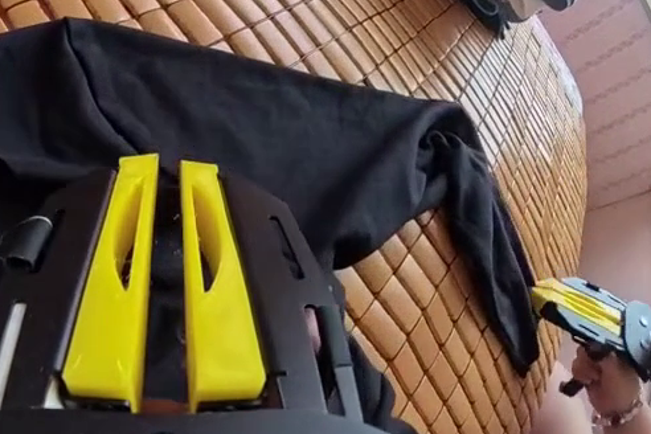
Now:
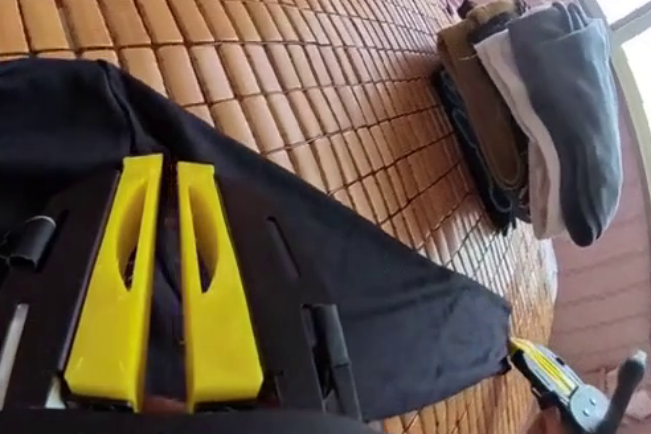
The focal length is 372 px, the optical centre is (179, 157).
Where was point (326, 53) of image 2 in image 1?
out of view
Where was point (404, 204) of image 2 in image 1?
[389, 5]
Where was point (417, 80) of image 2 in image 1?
out of view
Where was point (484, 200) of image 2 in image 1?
[471, 8]
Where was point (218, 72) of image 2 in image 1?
out of view
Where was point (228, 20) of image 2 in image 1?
out of view
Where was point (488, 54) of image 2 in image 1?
out of view
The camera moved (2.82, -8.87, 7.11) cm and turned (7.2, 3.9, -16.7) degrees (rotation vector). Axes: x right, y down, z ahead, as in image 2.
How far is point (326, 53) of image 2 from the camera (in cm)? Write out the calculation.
Match in image 1: out of view, so can't triangulate
Depth ≈ 30.4 cm
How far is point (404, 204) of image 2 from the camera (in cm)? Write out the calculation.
Match in image 1: (389, 5)
Lens distortion: too large to triangulate
Depth ≈ 28.8 cm
